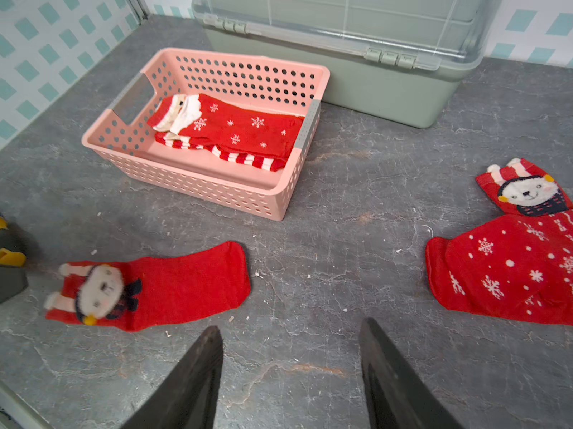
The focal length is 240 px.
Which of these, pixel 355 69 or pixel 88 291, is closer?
pixel 88 291

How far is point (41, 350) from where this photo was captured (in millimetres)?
291

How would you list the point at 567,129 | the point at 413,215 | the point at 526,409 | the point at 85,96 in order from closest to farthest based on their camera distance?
1. the point at 526,409
2. the point at 413,215
3. the point at 567,129
4. the point at 85,96

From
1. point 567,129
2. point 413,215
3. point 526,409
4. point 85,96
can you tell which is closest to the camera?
point 526,409

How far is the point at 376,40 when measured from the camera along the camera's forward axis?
29.8 centimetres

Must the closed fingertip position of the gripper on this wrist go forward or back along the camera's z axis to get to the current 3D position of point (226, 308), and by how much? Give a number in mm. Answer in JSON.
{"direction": "forward", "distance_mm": 192}

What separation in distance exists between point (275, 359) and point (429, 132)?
373 millimetres

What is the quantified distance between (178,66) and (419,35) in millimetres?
385

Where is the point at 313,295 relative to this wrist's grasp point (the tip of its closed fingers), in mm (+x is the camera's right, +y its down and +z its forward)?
(32, 41, 190)

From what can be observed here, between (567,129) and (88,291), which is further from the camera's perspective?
(567,129)

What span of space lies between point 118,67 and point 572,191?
0.854 m

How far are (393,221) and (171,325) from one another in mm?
302

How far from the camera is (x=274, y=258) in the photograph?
313 millimetres

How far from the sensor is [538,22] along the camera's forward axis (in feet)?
1.331

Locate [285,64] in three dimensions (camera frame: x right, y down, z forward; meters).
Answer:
(-0.001, -0.212, 0.357)

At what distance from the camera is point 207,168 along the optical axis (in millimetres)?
386

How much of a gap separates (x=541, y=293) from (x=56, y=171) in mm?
713

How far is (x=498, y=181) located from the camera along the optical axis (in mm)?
317

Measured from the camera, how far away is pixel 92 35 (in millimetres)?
611

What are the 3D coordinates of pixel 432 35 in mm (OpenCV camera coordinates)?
(171, -195, 275)

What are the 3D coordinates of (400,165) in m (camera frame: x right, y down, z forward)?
(0.169, -0.068, 0.354)

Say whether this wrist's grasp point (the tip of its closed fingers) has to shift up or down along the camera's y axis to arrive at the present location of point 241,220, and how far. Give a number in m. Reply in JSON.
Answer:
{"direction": "up", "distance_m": 0.041}

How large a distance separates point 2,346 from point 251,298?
1.015 feet

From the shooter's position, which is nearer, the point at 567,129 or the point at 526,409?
the point at 526,409

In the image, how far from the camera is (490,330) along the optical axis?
25.3cm

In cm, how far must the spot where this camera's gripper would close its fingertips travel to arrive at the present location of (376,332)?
3.4

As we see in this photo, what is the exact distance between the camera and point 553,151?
340 mm
